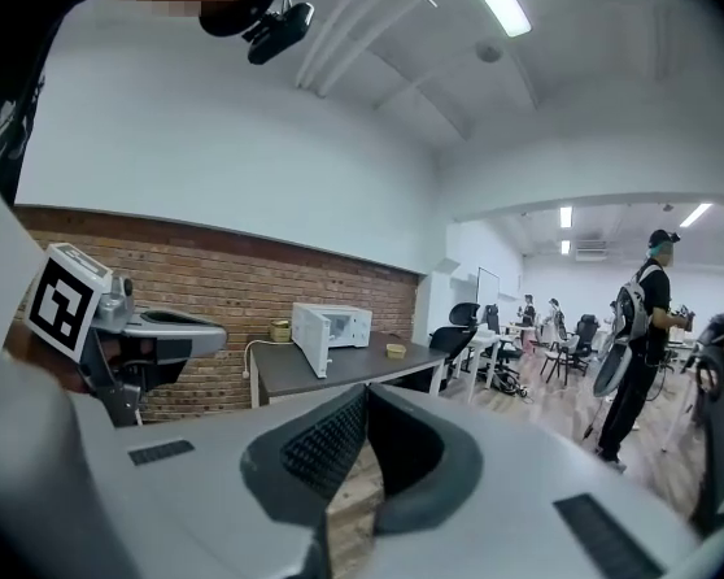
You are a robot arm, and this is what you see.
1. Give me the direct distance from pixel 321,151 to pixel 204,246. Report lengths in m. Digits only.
1.09
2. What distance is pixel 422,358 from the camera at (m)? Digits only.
1.17
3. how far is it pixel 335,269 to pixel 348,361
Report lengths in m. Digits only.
0.85
